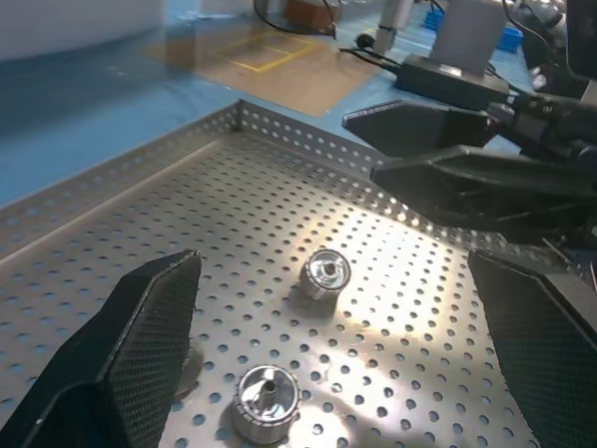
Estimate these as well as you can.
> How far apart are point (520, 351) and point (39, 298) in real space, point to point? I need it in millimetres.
Approximately 279 millimeters.
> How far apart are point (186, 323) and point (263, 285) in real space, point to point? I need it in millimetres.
Approximately 211 millimeters.
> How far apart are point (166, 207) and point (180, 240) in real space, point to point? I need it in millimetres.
Approximately 47 millimeters.
